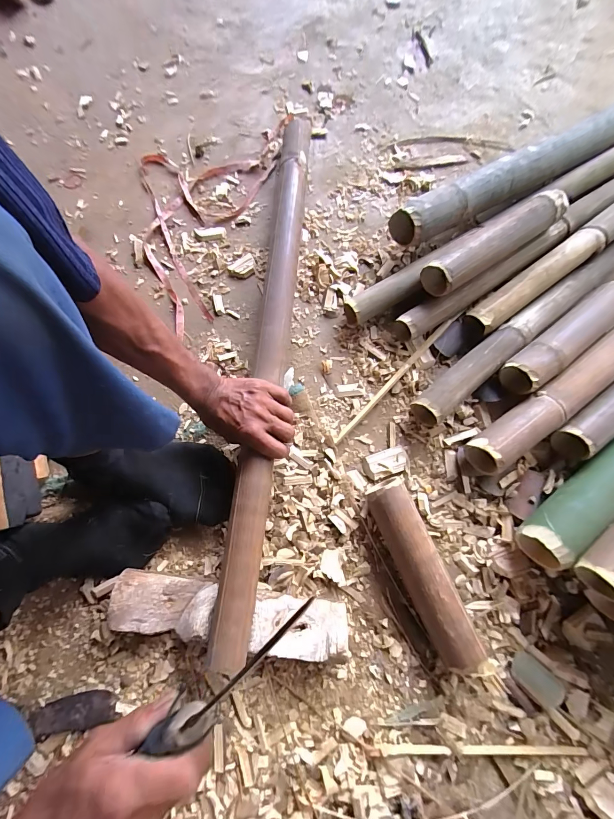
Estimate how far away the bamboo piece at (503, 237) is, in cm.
55.1
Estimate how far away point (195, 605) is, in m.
0.428
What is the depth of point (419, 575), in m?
0.443
